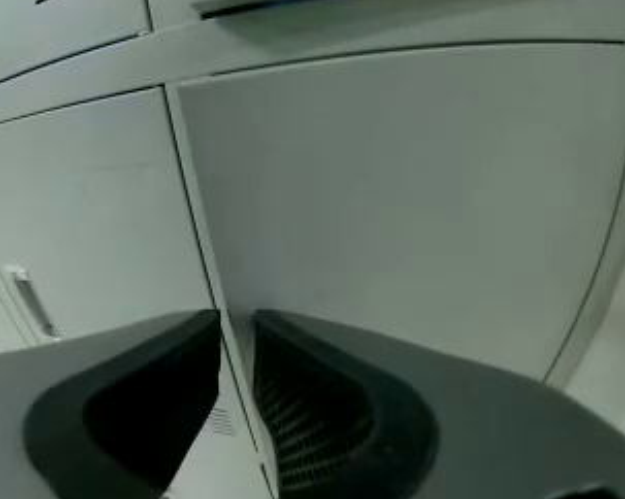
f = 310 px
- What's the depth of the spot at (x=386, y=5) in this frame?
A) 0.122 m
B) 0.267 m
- A)
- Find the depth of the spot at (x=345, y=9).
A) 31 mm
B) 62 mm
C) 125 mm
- C)
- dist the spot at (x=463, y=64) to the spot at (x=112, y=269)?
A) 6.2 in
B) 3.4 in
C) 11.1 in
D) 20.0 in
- C)
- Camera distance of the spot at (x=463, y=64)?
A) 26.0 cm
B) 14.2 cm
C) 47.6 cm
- B)
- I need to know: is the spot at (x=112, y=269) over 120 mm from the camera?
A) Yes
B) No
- A)
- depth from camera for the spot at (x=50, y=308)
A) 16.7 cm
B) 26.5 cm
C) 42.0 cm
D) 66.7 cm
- B)
